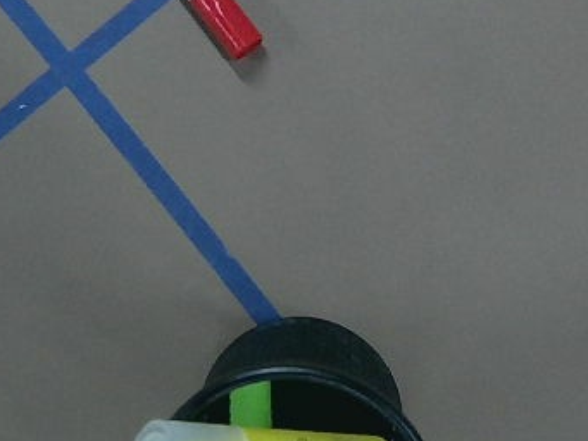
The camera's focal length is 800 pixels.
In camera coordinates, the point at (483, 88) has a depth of 0.33 metres.
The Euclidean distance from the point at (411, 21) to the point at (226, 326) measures 0.15 metres.
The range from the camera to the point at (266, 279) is 0.33 metres.
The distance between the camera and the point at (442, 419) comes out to 0.33 metres.
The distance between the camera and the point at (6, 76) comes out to 0.33 metres.
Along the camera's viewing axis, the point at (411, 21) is 0.33 metres out.
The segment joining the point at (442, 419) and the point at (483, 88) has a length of 0.14 metres.
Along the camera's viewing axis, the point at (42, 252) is 0.34 metres out.
